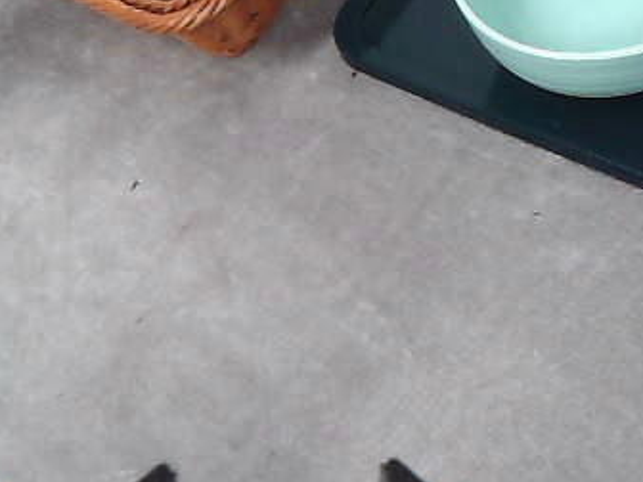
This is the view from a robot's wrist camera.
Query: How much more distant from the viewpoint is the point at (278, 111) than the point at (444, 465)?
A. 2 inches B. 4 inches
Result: B.
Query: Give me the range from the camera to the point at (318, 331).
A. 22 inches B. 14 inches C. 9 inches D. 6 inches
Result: B.
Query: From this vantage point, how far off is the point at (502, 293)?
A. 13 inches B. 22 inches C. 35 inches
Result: A.
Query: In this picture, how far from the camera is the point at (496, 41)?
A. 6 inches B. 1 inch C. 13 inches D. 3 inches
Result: C.
